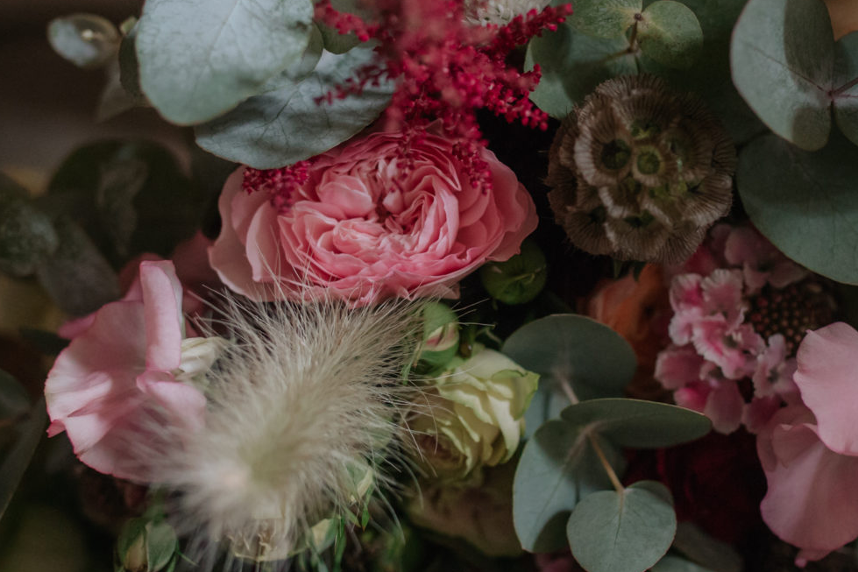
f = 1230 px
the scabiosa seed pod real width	3.7cm
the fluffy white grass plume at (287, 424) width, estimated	4.2cm
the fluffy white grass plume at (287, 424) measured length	6.2cm
